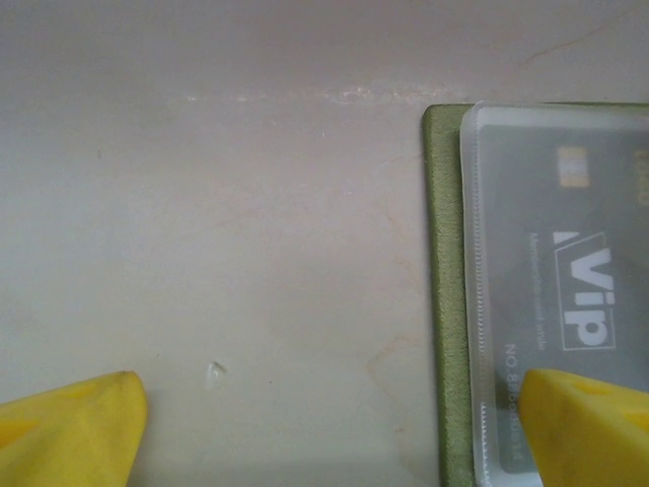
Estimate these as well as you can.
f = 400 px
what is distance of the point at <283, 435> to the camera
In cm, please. about 10.2 centimeters
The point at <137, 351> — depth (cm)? about 10.2 centimeters
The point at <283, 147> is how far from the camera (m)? about 0.111 meters
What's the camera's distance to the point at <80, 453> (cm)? about 7.3 centimeters
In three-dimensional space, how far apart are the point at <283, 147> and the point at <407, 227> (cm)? about 4.1 centimeters
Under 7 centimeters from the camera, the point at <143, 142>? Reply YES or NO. NO
